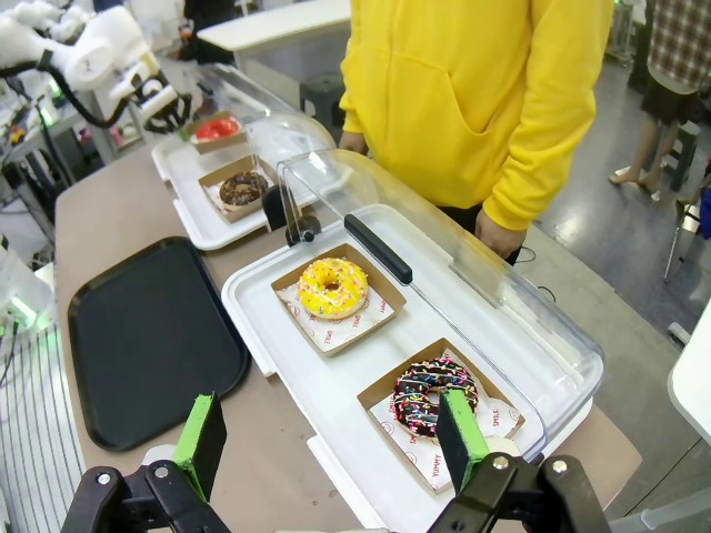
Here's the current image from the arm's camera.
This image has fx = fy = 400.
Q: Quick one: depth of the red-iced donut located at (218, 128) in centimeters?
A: I'd say 81.1 cm.
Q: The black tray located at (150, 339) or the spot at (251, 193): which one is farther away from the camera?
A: The spot at (251, 193) is deeper.
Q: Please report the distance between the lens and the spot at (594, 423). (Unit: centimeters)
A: Estimated at 40.8 cm.
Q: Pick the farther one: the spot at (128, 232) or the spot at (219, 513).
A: The spot at (128, 232) is the farther one.
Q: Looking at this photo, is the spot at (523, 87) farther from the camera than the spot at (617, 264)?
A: no
